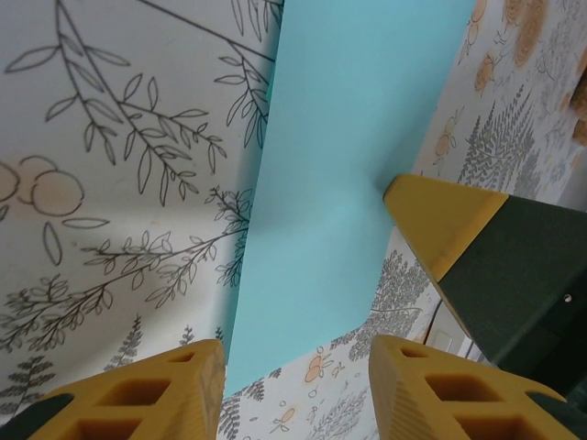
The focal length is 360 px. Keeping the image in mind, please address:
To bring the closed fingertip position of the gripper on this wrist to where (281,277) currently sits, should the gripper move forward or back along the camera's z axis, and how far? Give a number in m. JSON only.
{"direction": "forward", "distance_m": 0.037}

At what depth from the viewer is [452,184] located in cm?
12.6

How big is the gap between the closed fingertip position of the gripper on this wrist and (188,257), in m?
0.039

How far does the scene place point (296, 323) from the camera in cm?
15.0

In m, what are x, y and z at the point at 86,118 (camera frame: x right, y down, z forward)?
(-0.039, -0.019, 0.068)

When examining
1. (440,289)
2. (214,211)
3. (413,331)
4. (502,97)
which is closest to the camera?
(214,211)

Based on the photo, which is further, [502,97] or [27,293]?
[502,97]

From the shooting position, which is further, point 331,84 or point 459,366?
point 331,84

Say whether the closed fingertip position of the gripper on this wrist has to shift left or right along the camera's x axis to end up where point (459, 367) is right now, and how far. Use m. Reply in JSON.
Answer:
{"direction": "right", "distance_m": 0.032}

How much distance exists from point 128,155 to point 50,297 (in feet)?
0.113

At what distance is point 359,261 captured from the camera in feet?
0.545

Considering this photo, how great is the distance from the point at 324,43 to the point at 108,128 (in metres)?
0.063

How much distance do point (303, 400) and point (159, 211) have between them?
0.143 metres

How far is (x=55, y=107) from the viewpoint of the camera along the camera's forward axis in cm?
6.4

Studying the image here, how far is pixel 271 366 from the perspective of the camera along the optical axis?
0.149m

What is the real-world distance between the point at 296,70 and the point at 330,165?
0.036 meters

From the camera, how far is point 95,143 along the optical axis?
71 millimetres

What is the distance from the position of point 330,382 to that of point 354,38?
0.571 feet

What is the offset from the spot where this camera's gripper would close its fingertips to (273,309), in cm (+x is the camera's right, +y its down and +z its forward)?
(-0.8, -0.2, 4.1)

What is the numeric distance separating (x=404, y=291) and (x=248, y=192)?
0.159 metres

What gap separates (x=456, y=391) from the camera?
72 mm

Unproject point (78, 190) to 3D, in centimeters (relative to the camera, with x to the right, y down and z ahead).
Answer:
(-4.2, -0.6, 7.2)

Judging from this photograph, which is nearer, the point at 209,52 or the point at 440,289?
the point at 209,52

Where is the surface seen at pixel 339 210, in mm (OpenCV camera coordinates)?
(19, -4, 139)

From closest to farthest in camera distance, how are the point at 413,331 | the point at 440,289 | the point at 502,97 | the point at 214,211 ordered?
1. the point at 214,211
2. the point at 440,289
3. the point at 502,97
4. the point at 413,331

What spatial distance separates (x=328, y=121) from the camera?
0.115 meters

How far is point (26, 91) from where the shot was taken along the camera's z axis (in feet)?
0.197
